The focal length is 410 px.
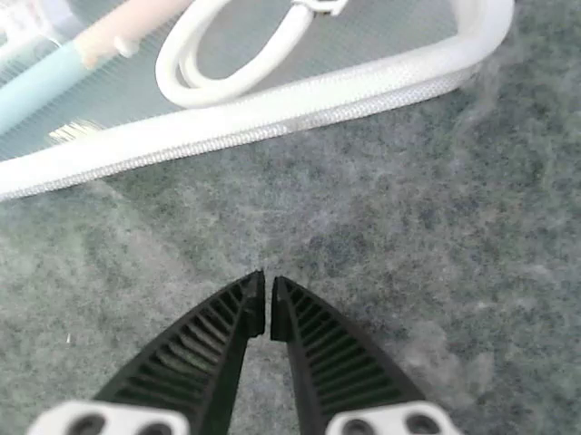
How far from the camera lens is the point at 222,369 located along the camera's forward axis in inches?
3.62

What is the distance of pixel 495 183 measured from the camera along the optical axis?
6.08 inches

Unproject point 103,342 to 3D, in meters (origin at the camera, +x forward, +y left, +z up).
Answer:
(0.164, 0.078, -0.050)

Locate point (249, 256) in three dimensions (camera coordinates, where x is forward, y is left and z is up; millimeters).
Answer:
(160, 19, -15)

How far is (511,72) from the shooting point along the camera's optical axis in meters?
0.16

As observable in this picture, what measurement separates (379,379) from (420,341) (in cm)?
6.9

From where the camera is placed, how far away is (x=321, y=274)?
15.7 cm

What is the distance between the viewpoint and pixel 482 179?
15.5cm

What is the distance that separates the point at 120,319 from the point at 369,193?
111mm

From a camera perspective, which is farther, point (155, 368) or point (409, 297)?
point (409, 297)

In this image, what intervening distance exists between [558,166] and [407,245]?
0.06 m

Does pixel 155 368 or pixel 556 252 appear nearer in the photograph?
pixel 155 368

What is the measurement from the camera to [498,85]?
160mm

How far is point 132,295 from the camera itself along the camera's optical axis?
0.16 m

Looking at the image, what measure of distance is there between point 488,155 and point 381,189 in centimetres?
4.2

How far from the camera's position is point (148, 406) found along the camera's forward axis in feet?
0.26

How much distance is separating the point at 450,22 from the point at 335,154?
70mm

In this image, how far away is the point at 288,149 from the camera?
164mm

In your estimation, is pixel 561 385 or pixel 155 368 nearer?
pixel 155 368

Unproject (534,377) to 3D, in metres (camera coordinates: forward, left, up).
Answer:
(0.143, -0.082, -0.056)

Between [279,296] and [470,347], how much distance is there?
0.248 feet
